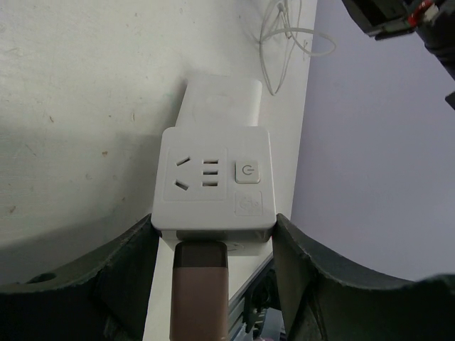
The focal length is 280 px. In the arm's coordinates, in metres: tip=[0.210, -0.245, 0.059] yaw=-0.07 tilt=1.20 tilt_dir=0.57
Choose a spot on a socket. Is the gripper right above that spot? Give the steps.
Socket: at (214, 178)
Where the gripper would land: (132, 200)
Offset right in the picture: about -0.005 m (measured in the arm's xy plane; from this camera angle, the point appears right of the landing spot)
Offset up in the picture: about 0.024 m
Picture right, in the arm's axes = (cos(yaw), sin(yaw)) = (cos(-0.07), sin(-0.07)) = (0.998, -0.070)
Picture up, in the arm's axes = (-sin(yaw), cos(yaw)) = (0.070, 0.998)
Move = offset right * picture right + offset up * picture up = -0.005 * (0.998, -0.070) + 0.024 * (0.070, 0.998) = (-0.003, 0.024) m
New position = tip + move = (0.210, -0.245) + (-0.003, 0.024) = (0.207, -0.221) m
Distance to move = sqrt((-0.003)^2 + 0.024^2) = 0.024 m
Lined up (within 0.02 m)? 0.024 >= 0.02, so no
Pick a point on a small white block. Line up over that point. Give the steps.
Small white block: at (219, 103)
Where the gripper would land: (132, 200)
Offset right in the picture: about 0.052 m
Offset up in the picture: about 0.059 m
Picture right, in the arm's axes = (cos(yaw), sin(yaw)) = (cos(-0.07), sin(-0.07)) = (0.998, -0.070)
Picture up, in the arm's axes = (-sin(yaw), cos(yaw)) = (0.070, 0.998)
Move = offset right * picture right + offset up * picture up = 0.052 * (0.998, -0.070) + 0.059 * (0.070, 0.998) = (0.056, 0.055) m
New position = tip + move = (0.210, -0.245) + (0.056, 0.055) = (0.266, -0.190) m
Distance to move = sqrt(0.056^2 + 0.055^2) = 0.078 m
Already lined up (within 0.02 m)? 0.078 >= 0.02, so no
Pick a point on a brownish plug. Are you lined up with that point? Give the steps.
Brownish plug: at (200, 285)
Where the gripper would land: (132, 200)
Offset right in the picture: about -0.029 m (measured in the arm's xy plane; from this camera angle, the point appears right of the landing spot)
Offset up in the picture: about -0.020 m
Picture right, in the arm's axes = (cos(yaw), sin(yaw)) = (cos(-0.07), sin(-0.07)) = (0.998, -0.070)
Picture up, in the arm's axes = (-sin(yaw), cos(yaw)) = (0.070, 0.998)
Move = offset right * picture right + offset up * picture up = -0.029 * (0.998, -0.070) + (-0.020) * (0.070, 0.998) = (-0.030, -0.018) m
New position = tip + move = (0.210, -0.245) + (-0.030, -0.018) = (0.180, -0.263) m
Distance to move = sqrt((-0.030)^2 + (-0.018)^2) = 0.035 m
Lined up (within 0.02 m)? 0.035 >= 0.02, so no
